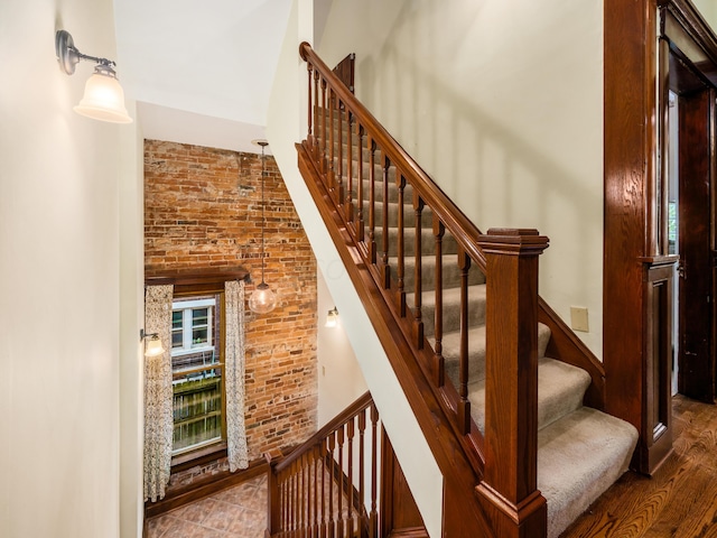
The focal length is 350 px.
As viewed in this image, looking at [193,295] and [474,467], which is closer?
[474,467]

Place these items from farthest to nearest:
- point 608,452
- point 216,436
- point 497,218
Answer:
point 216,436
point 497,218
point 608,452

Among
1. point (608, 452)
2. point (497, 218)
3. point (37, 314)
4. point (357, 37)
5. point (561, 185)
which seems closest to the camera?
point (37, 314)

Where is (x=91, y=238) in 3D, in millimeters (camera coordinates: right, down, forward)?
(-1103, -127, 1437)

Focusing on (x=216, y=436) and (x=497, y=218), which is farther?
(x=216, y=436)

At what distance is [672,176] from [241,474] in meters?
5.25

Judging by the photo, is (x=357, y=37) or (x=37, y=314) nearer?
(x=37, y=314)

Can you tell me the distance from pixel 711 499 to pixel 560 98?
1.94 m

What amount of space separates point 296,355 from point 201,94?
3.35 metres

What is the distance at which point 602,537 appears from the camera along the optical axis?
1.19 metres

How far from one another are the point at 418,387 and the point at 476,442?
0.90ft

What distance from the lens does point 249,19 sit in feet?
8.09

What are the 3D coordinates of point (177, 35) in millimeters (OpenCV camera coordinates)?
(-1268, -1637, 2438)

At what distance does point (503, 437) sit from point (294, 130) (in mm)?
2192

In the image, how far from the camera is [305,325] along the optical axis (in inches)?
193

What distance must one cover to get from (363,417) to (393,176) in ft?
6.37

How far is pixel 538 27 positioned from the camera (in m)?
2.04

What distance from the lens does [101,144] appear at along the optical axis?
1636 mm

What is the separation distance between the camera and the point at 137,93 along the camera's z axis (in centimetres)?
256

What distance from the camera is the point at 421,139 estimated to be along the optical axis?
2977mm

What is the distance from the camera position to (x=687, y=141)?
212 cm

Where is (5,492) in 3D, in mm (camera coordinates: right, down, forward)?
(-648, 410, 638)

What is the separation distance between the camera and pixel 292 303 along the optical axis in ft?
15.7
